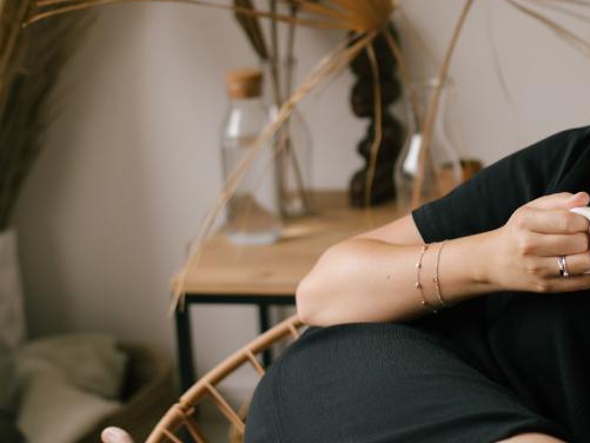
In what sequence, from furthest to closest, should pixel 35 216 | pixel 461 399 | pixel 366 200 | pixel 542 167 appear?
pixel 35 216, pixel 366 200, pixel 542 167, pixel 461 399

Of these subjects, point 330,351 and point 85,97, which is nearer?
point 330,351

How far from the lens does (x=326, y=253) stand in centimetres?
137

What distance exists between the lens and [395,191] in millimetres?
2208

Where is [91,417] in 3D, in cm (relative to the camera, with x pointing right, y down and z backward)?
(-43, 41, -226)

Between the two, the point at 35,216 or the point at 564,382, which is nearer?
the point at 564,382

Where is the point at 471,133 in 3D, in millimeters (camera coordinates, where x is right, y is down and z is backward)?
(392, -194, -2253)

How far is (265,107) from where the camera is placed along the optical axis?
2.02m

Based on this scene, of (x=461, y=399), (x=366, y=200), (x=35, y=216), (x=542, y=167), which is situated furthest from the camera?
(x=35, y=216)

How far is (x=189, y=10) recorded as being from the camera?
7.63ft

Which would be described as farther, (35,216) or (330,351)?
(35,216)

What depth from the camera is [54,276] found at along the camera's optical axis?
8.59 ft

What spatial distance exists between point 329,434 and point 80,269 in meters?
1.56

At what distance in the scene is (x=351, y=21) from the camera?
69.0 inches

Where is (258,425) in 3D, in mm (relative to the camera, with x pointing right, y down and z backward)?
(-42, 246, -1265)

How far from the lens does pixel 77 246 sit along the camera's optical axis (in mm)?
2577

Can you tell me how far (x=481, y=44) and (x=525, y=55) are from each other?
101mm

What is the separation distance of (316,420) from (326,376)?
2.5 inches

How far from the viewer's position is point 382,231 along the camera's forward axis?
1.41m

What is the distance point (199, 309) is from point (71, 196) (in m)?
0.41

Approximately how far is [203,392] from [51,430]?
0.94 metres

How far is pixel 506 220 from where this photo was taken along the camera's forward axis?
133cm

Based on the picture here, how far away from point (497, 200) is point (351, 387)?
325 millimetres
